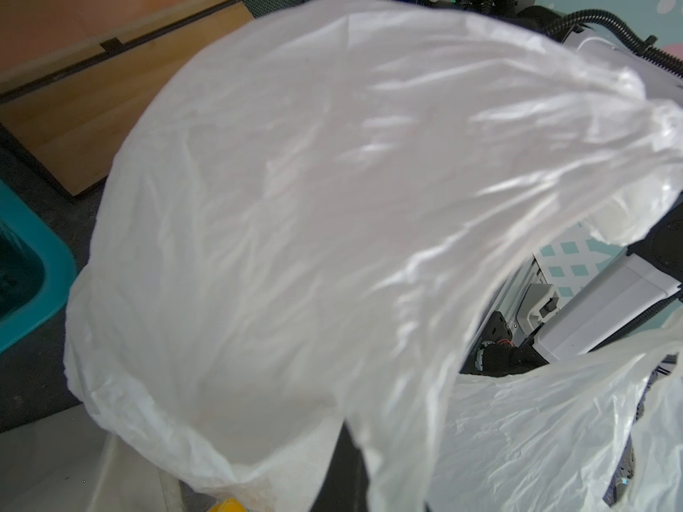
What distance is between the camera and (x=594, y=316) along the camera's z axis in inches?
12.49

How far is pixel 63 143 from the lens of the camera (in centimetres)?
28.6

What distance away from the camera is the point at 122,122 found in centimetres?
30.9

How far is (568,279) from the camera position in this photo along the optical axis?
0.645 meters

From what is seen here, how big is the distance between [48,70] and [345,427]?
22.7 cm

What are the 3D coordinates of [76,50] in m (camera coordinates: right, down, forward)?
(-0.146, -0.107, 0.171)

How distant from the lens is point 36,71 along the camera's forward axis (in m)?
0.165

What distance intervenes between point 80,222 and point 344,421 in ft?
1.101

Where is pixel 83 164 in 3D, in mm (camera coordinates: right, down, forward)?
(-239, -81, 292)

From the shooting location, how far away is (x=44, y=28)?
0.538ft

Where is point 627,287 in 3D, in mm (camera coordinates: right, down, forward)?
(306, 32, 277)

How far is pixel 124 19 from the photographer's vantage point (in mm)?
181

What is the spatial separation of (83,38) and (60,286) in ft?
0.459

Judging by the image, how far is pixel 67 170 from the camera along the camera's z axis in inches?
11.26

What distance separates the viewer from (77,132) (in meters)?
0.291

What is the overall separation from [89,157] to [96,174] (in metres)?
0.015
